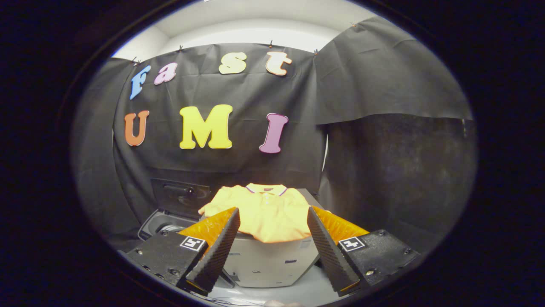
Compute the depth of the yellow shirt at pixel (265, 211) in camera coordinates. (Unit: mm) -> Depth: 354 mm.
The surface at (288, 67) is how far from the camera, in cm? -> It's roughly 76.8 cm from the lens.
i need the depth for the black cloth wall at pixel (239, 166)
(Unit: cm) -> About 85.8 cm.
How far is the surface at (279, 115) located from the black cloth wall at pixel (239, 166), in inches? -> They're about 18.0 in apart.
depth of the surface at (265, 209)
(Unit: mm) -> Roughly 364 mm from the viewpoint.
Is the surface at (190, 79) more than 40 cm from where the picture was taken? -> yes
